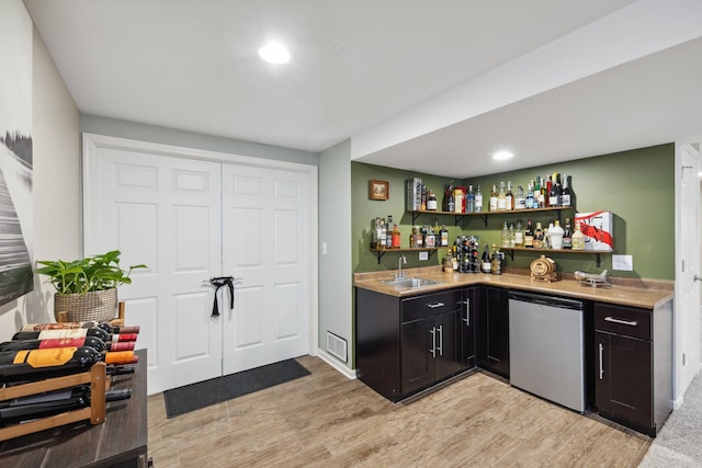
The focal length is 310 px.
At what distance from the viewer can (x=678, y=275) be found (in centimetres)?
236

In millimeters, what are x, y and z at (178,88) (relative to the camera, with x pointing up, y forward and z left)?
(904, 1948, 1070)

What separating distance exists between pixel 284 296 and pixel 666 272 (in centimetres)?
327

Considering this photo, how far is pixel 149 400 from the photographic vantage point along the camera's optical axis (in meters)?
2.57

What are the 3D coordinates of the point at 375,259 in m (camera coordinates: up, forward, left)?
(-0.25, 3.16, -0.25)

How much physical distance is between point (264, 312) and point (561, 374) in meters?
2.62

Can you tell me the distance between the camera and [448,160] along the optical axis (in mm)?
2984

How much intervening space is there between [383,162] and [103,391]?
106 inches

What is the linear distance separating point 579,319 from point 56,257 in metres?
3.36

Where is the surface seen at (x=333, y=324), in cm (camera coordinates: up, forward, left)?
(-93, 323, 17)

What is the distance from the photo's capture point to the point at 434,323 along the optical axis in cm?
271

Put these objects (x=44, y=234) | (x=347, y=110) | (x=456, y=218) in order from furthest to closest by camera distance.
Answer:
(x=456, y=218)
(x=347, y=110)
(x=44, y=234)

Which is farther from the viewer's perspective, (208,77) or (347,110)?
(347,110)

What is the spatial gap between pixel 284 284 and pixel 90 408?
8.25 ft

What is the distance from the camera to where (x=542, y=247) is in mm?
3121

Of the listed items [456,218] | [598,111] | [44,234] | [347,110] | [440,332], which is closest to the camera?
[44,234]

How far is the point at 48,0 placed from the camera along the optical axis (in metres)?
1.23

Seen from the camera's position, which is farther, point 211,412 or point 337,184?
point 337,184

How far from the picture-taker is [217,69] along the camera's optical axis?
1.74 m

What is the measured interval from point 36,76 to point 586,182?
385 cm

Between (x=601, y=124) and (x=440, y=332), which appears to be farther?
(x=440, y=332)

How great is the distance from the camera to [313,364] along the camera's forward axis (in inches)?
127

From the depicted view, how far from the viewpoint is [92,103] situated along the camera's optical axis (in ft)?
7.09
